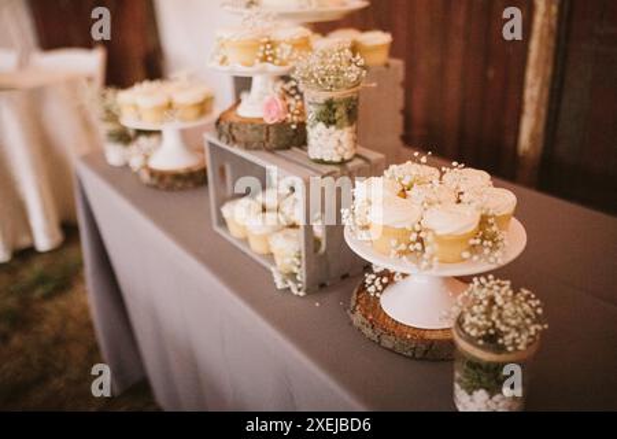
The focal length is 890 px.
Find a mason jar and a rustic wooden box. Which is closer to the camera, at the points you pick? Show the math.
Mason jar: at (490, 376), depth ≈ 116.6 cm
Rustic wooden box: at (302, 169), depth ≈ 146.7 cm
Comparison: 116.6 < 146.7
Answer: mason jar
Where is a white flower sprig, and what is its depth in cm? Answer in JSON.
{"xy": [499, 314], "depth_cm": 115.7}
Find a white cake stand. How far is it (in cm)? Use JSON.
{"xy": [432, 281], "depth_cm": 135.2}
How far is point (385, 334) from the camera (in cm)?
133.0
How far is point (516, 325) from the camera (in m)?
1.141
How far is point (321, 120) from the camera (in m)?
1.452
